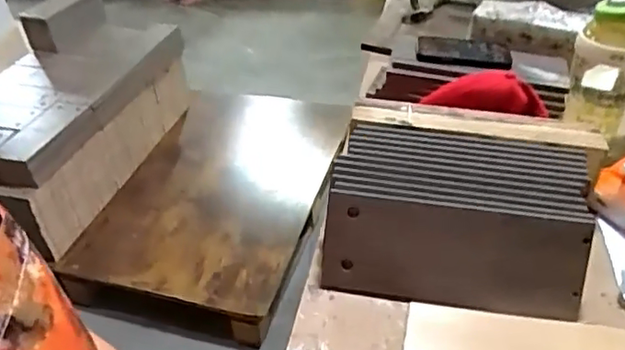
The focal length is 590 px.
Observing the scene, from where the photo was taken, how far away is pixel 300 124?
9.271 ft

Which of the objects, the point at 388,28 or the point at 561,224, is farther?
the point at 388,28

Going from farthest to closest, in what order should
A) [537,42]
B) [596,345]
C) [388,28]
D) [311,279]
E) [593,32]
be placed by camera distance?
[388,28] → [537,42] → [593,32] → [311,279] → [596,345]

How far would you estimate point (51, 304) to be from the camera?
22.1 centimetres

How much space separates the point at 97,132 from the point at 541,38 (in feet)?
5.287

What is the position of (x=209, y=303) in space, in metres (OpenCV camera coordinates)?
(-0.300, 0.373, 1.716)

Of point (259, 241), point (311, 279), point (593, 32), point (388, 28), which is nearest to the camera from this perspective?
point (311, 279)

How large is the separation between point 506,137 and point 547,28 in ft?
1.335

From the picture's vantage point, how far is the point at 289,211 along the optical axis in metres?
2.007

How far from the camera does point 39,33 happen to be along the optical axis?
2345mm

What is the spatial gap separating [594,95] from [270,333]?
47.69 inches

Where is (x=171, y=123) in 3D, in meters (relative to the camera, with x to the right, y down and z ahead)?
(-0.586, -0.214, 2.458)

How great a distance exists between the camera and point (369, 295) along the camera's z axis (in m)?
0.705

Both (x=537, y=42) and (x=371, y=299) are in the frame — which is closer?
(x=371, y=299)

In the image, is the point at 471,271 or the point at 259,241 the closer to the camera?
the point at 471,271

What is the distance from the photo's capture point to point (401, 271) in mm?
693

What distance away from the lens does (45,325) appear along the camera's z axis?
8.41 inches

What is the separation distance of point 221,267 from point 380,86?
94.9 centimetres

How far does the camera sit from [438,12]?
4.511ft

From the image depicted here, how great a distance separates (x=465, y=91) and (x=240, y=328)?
1110 mm

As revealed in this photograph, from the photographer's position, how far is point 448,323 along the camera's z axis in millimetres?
673

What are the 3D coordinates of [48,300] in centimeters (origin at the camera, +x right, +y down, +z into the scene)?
(-9.8, 4.7, 22.1)

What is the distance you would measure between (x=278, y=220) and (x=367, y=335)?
134.3cm
